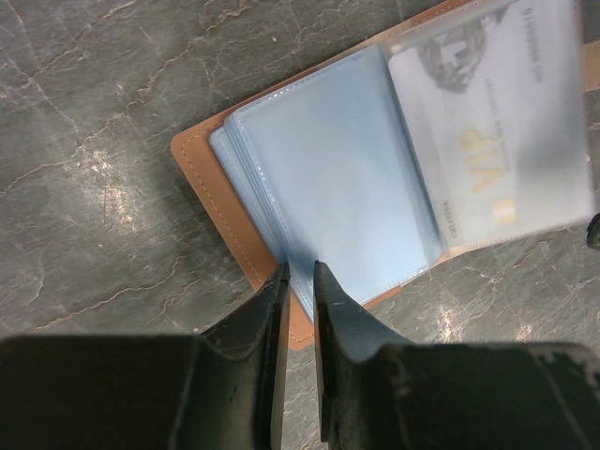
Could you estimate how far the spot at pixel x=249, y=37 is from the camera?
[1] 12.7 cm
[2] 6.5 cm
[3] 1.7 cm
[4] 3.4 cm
1
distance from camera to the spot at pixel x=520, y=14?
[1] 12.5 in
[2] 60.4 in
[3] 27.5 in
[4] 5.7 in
4
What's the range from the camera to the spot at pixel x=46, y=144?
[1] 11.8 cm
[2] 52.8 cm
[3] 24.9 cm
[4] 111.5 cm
1
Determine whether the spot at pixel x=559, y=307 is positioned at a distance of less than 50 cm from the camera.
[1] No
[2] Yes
2
